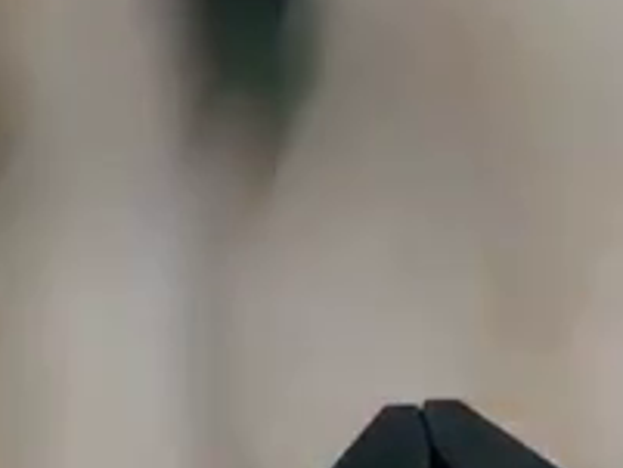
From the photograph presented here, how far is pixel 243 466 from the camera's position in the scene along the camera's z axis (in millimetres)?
254

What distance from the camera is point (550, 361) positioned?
26.2 centimetres

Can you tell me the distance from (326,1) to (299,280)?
0.085 m

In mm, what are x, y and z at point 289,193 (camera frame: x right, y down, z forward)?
(-6, -11, 277)

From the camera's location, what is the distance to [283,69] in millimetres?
289

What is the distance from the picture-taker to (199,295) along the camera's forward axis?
26.8 centimetres

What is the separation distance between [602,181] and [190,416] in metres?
0.129

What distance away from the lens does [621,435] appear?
10.07 inches

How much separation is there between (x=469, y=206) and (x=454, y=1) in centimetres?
6.4

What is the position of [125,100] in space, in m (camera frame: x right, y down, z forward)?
(-0.052, -0.037, 0.286)

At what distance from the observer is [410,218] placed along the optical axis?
0.901 feet

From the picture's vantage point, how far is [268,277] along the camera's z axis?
27.0 cm

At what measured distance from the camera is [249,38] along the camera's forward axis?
292mm

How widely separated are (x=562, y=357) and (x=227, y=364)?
88 mm

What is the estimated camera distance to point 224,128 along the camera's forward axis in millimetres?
283

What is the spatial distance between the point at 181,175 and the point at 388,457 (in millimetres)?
200

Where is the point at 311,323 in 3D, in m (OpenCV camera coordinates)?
(0.000, 0.024, 0.266)
